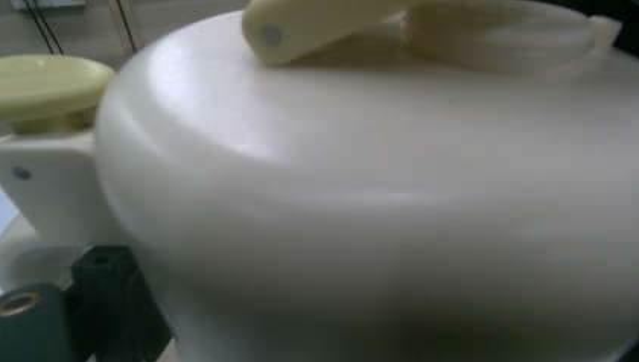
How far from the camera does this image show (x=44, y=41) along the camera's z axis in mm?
999

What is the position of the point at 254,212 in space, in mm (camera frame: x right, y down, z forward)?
(-10, 5, 50)

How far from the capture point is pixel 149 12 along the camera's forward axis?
3.702 feet

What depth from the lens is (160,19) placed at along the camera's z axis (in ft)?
3.793

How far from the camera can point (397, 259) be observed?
0.047 meters

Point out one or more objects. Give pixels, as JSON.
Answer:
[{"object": "container", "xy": [379, 196]}]

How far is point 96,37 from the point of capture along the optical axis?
3.542ft

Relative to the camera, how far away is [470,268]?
0.046 meters

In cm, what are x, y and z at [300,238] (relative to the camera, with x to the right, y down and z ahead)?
(-0.3, 0.8, 4.8)

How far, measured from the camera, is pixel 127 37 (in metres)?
1.127

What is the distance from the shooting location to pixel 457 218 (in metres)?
0.047
